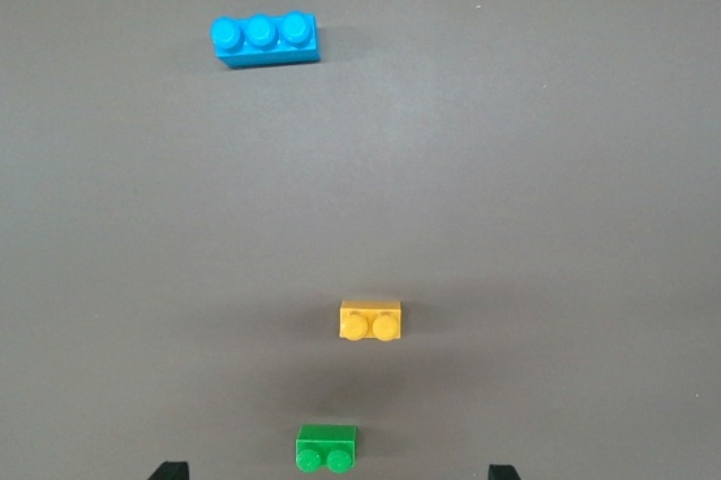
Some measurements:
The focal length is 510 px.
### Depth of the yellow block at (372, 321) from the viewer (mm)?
509 mm

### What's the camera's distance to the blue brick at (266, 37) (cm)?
45.1 cm

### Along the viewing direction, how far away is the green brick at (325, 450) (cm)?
53.4 cm

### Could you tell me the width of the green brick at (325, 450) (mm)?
62 mm

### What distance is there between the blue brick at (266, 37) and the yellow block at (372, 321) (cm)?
28.2 cm

